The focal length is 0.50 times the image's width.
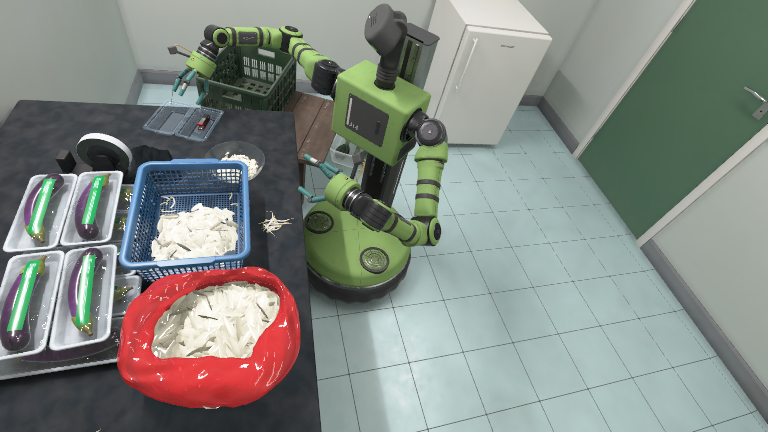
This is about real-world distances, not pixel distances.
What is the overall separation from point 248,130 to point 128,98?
147.3 cm

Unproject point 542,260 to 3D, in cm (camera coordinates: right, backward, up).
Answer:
(93.1, -230.0, -26.1)

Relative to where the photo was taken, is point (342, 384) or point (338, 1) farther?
point (338, 1)

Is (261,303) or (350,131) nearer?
(261,303)

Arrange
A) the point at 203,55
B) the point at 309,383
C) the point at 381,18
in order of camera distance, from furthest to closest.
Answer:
1. the point at 203,55
2. the point at 381,18
3. the point at 309,383

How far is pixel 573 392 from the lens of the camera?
71.21 inches

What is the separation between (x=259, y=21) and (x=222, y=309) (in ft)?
7.18

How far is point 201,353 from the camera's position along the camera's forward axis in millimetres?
831

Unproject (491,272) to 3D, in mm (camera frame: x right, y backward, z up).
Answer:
(595, -2169, -313)

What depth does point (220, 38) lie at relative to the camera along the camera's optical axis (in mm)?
1301

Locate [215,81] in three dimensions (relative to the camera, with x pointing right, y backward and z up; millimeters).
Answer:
(-827, -1923, 660)

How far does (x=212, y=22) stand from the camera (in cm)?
244.1

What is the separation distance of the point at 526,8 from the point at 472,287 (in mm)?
2043

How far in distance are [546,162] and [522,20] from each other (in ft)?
3.41

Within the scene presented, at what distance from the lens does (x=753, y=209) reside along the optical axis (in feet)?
6.37

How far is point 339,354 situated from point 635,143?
90.38 inches

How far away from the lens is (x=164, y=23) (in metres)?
2.39

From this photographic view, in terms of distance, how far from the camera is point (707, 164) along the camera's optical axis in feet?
7.03

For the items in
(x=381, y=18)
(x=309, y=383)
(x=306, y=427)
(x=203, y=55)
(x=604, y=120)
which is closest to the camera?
(x=306, y=427)

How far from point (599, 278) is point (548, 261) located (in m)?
0.31

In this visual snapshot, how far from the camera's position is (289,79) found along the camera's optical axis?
203.3 centimetres

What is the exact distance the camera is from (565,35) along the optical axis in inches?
117.97
